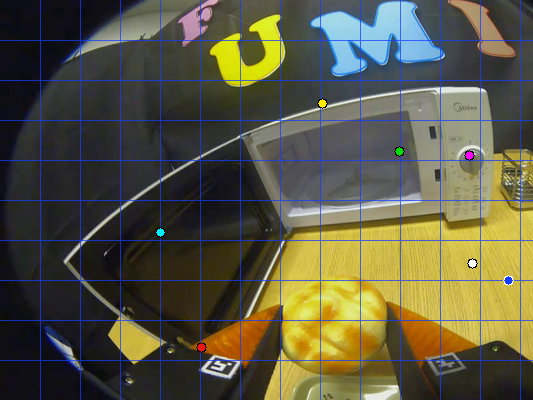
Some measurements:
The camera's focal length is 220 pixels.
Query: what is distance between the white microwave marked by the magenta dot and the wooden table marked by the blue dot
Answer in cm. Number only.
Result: 19.5
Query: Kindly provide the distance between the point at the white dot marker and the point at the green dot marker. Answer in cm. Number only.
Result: 36.6
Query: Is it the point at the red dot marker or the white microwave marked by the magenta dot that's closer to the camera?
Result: point at the red dot marker
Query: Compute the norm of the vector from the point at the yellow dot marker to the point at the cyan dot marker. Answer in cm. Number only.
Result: 62.3
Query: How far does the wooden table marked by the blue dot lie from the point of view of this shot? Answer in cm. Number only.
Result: 13.3
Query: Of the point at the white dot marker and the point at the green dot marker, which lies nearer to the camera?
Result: point at the white dot marker
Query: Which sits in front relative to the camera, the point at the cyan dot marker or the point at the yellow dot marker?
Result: point at the cyan dot marker
